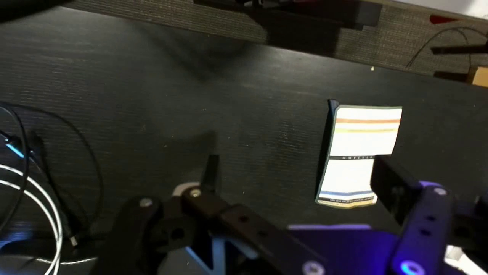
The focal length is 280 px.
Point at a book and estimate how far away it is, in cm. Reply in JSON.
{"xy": [361, 126], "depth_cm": 37.1}
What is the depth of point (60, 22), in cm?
28.3
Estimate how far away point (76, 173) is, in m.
0.34
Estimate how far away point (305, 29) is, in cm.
101.6
